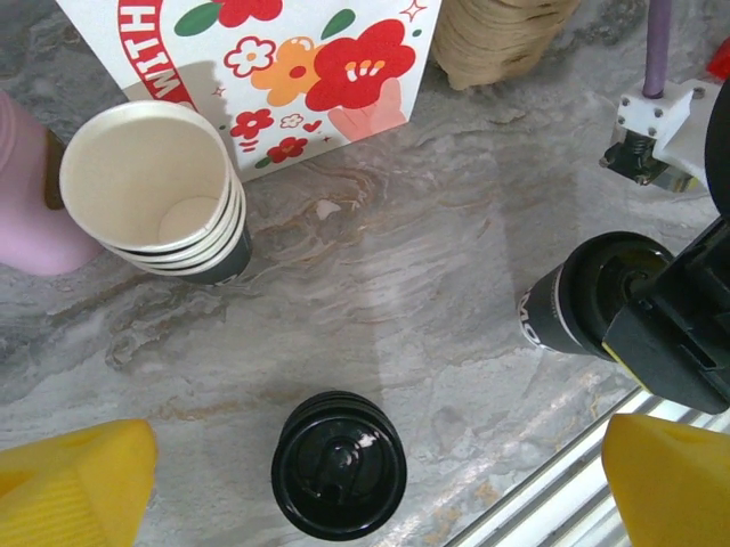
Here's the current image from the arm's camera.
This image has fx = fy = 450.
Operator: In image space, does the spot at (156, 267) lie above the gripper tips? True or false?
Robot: True
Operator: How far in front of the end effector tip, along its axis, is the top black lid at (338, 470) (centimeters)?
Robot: 15.2 cm
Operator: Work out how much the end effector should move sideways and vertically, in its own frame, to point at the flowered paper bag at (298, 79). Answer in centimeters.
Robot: Left 5.6 cm; up 6.0 cm
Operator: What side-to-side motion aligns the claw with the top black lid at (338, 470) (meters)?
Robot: Left 0.026 m
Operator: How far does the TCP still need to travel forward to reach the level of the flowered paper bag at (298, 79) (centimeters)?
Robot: 27.5 cm
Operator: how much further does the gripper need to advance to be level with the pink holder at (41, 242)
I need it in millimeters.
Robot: 230 mm
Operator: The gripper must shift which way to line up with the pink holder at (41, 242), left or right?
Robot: Left
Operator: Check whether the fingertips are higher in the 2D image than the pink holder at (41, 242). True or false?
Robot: False
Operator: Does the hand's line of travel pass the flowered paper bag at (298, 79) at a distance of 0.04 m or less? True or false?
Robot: False
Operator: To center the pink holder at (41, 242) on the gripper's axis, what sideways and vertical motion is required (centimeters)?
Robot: Left 24.4 cm; down 4.6 cm
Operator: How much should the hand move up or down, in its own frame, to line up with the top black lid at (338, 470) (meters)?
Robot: Down 0.184 m
